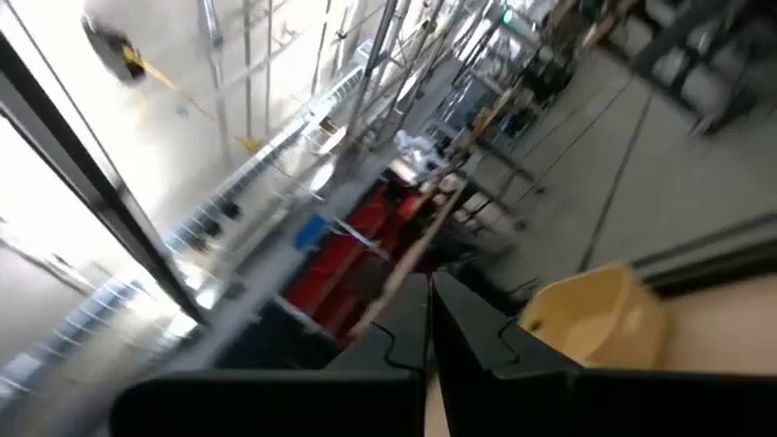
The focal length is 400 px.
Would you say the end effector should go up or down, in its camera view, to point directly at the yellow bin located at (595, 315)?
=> Down
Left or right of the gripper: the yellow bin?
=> Right
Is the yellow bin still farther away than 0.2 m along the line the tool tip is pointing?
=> Yep
